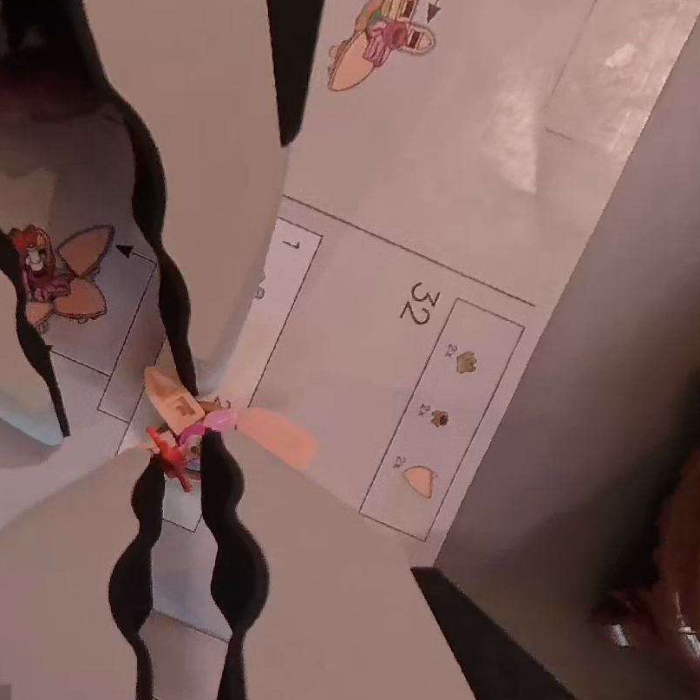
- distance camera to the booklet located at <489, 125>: 0.183 m
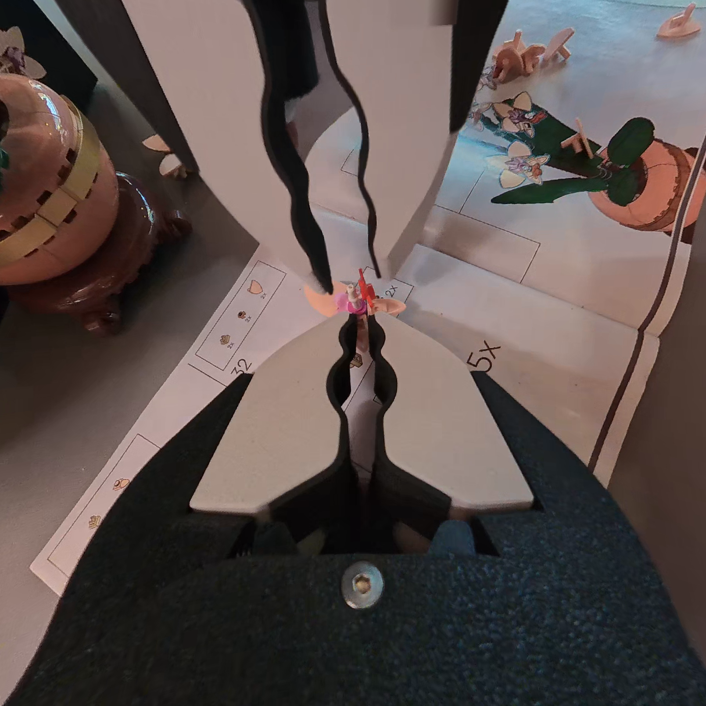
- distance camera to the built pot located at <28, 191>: 0.118 m
